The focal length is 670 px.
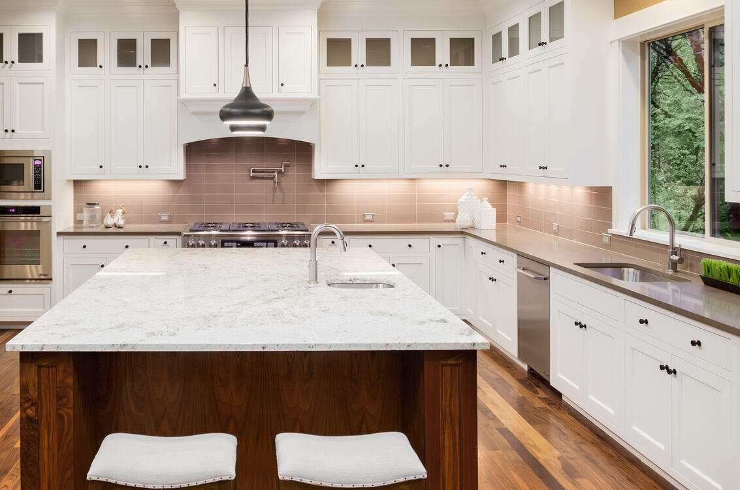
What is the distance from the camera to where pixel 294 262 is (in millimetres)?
3645

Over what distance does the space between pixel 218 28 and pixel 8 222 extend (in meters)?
2.38

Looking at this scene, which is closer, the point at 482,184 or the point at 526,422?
the point at 526,422

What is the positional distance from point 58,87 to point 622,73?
14.0 ft

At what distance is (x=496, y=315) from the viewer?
5272mm

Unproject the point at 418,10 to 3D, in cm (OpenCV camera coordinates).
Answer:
(41, -206, 582)

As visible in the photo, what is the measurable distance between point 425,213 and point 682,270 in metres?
2.71

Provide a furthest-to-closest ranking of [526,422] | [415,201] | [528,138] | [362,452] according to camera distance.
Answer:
[415,201], [528,138], [526,422], [362,452]

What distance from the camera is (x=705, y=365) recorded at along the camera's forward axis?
114 inches

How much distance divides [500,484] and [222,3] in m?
4.07

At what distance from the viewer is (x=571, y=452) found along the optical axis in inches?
143

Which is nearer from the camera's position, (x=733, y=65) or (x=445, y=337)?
(x=445, y=337)

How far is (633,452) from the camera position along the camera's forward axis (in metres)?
3.52

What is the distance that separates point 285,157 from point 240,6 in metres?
1.41

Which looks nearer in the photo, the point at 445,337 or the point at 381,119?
the point at 445,337

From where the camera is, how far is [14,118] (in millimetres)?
5107

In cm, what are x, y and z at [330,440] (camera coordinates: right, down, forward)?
(-13, 60, 213)

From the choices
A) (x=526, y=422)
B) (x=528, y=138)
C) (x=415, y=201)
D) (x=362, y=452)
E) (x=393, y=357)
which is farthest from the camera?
(x=415, y=201)

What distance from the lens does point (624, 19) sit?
170 inches

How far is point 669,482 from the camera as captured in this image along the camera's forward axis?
326 cm

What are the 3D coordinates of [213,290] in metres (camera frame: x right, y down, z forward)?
(-0.69, 0.20, 2.85)

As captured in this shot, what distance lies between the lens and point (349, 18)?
19.0 ft

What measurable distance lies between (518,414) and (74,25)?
15.1ft
